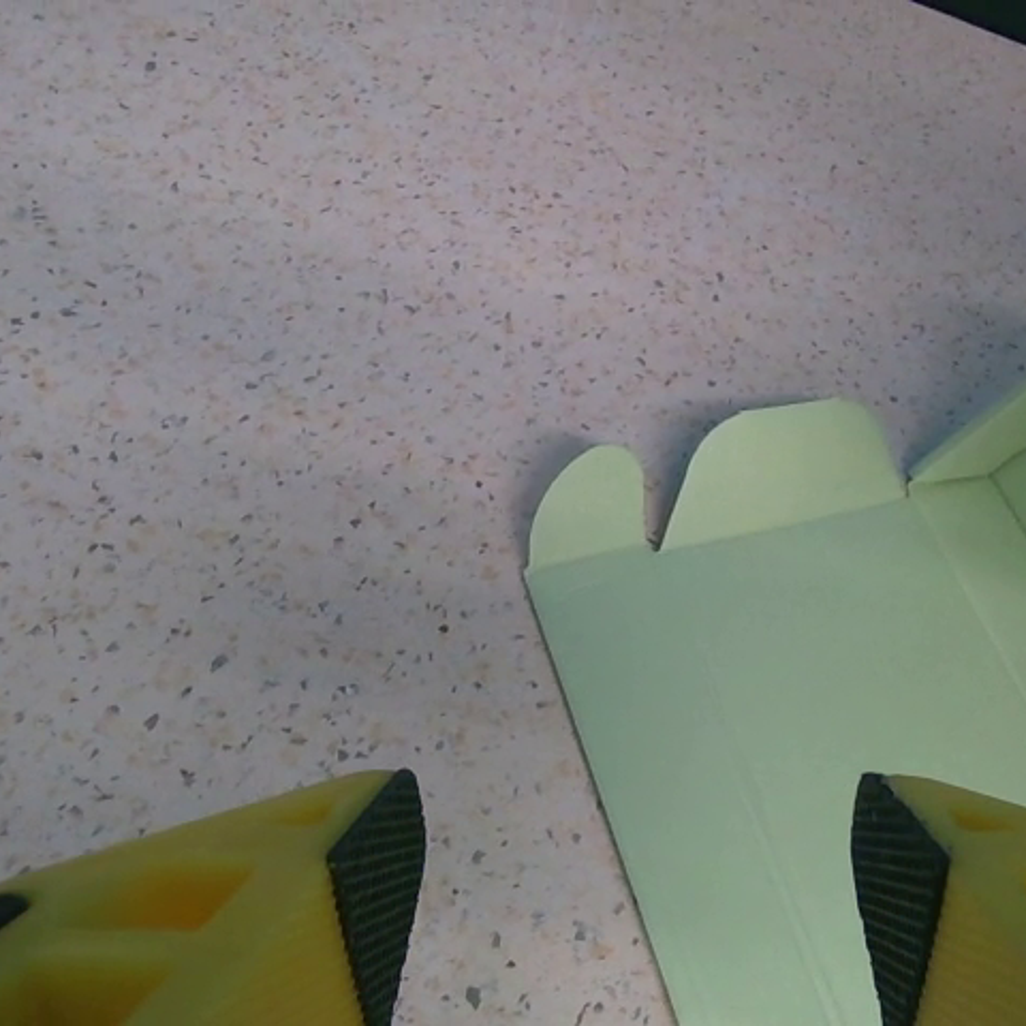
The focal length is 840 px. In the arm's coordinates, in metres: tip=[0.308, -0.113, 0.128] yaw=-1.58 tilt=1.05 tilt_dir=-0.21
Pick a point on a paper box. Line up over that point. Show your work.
Paper box: at (1022, 625)
Spot straight below the gripper: (474, 912)
Offset right in the picture ~ 0.172 m
Offset up in the picture ~ 0.093 m
Picture right, in the arm's axes = (cos(yaw), sin(yaw)) = (cos(-1.58), sin(-1.58)) = (-0.009, -1.000)
Picture up, in the arm's axes = (-sin(yaw), cos(yaw)) = (1.000, -0.009)
Move = offset right * picture right + offset up * picture up = 0.172 * (-0.009, -1.000) + 0.093 * (1.000, -0.009) = (0.091, -0.173) m
Goal = tip + move = (0.308, -0.113) + (0.091, -0.173) = (0.399, -0.286) m
Length of the move = sqrt(0.091**2 + (-0.173)**2) = 0.195 m
Lined up before the move (within 0.02 m)? 0.195 >= 0.02, so no
